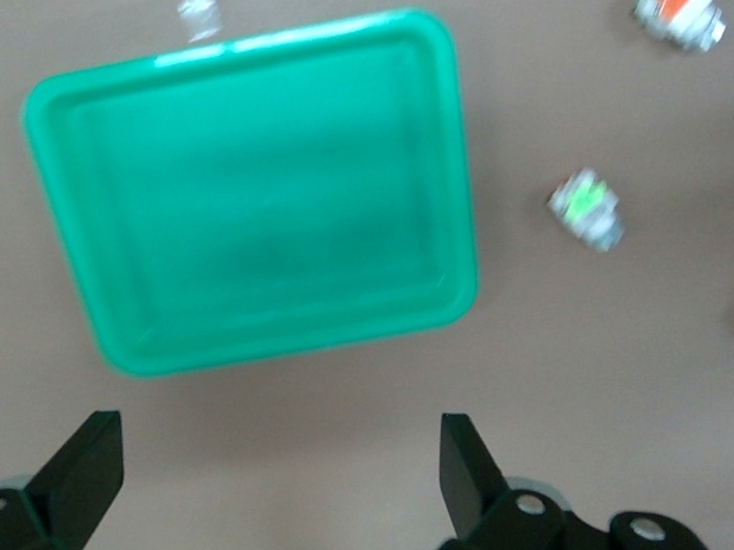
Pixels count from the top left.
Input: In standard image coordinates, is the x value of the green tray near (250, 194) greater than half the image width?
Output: no
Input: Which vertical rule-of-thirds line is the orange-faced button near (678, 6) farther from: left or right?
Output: left
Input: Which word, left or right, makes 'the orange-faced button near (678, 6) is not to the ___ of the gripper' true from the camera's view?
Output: left
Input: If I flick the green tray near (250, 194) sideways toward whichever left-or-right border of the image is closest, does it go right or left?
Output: left
